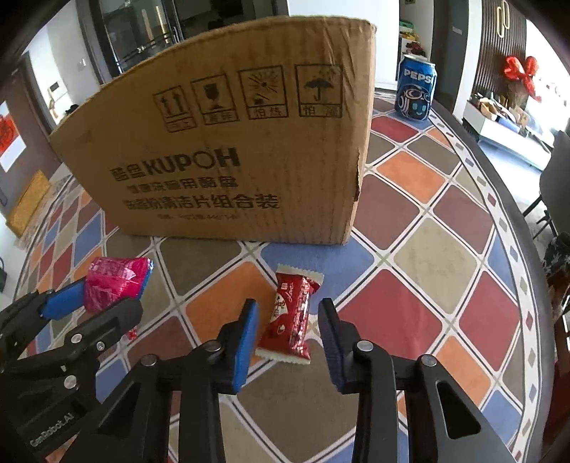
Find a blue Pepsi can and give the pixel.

415,93

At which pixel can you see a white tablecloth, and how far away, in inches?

No white tablecloth in this image

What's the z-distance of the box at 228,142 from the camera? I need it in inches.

3.7 inches

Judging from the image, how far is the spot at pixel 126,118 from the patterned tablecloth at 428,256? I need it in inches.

9.0 inches

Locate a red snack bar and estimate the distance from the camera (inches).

290,321, 4.9 inches

